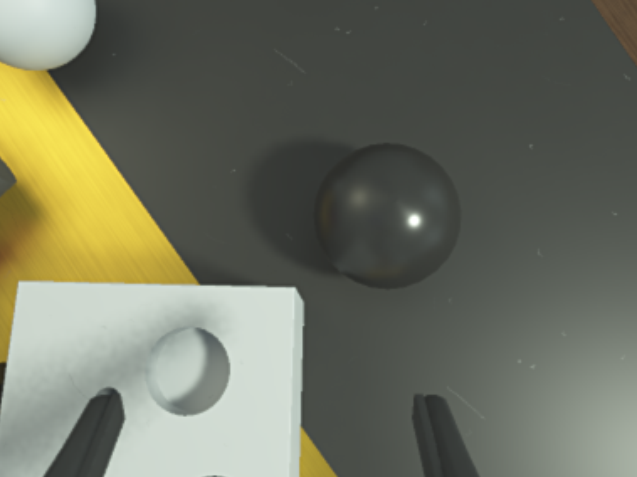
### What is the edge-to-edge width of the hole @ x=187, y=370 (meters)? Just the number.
0.031

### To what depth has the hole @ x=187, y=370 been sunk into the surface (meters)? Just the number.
0.014

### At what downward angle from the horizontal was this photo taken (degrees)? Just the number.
80

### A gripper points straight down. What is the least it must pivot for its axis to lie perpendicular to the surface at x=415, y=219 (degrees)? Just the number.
22

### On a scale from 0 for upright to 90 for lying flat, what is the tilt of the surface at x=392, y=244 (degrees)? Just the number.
56

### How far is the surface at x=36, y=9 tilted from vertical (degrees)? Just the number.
42

